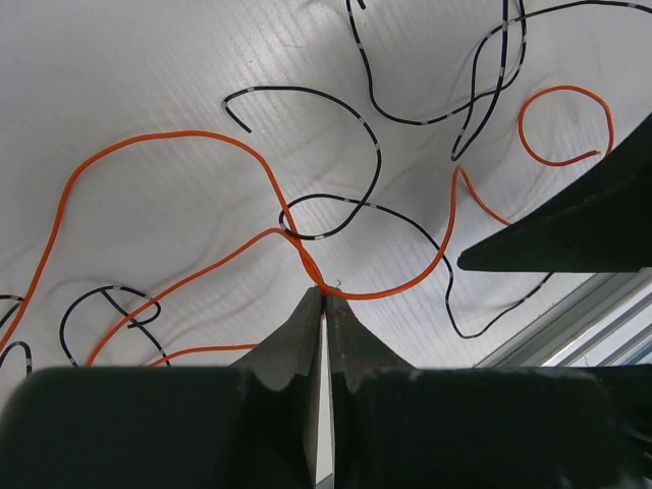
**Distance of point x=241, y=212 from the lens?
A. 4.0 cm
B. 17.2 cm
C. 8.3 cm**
B. 17.2 cm

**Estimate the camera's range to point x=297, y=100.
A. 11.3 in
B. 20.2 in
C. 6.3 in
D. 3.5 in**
C. 6.3 in

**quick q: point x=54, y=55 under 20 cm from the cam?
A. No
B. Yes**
B. Yes

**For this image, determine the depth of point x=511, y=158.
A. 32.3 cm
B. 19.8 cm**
B. 19.8 cm

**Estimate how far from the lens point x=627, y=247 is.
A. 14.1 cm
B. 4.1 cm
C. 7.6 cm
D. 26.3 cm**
A. 14.1 cm

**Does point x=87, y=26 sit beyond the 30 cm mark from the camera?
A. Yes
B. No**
B. No

